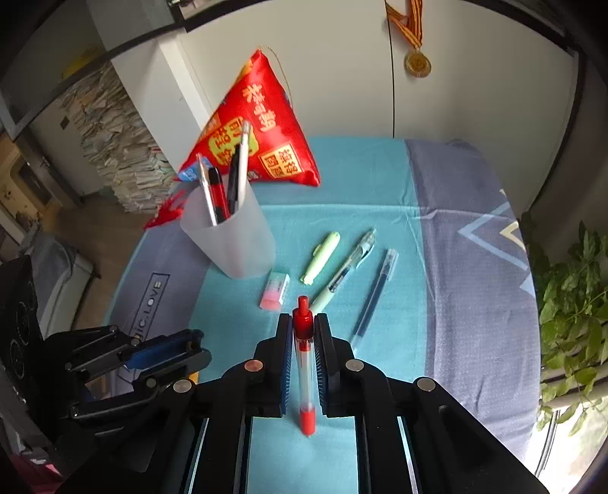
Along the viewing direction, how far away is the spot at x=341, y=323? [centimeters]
21.1 centimeters
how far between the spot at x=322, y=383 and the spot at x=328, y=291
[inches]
5.8 inches
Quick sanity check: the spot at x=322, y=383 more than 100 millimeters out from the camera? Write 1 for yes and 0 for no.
0
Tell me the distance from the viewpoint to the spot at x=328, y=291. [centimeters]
22.1 centimeters
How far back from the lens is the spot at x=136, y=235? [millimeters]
1214 millimeters
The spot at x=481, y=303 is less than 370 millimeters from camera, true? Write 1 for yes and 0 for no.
1
